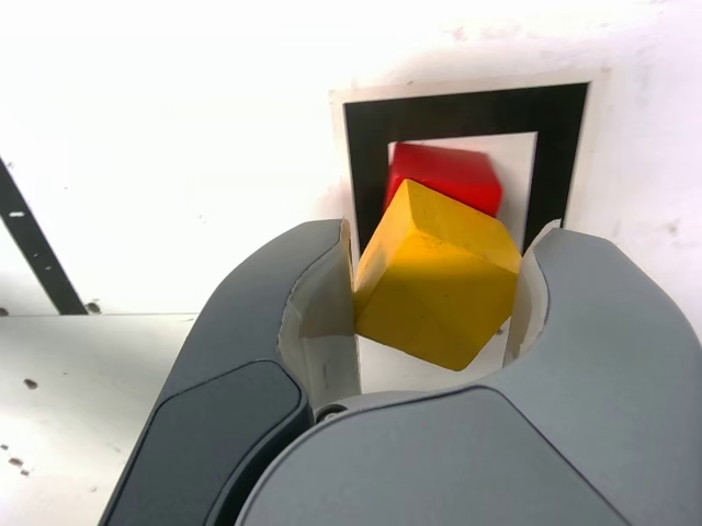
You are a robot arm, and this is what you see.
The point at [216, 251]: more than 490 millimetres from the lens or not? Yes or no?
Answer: No
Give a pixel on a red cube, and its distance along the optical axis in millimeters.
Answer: [449, 176], 157 millimetres
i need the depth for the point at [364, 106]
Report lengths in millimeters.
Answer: 179 millimetres
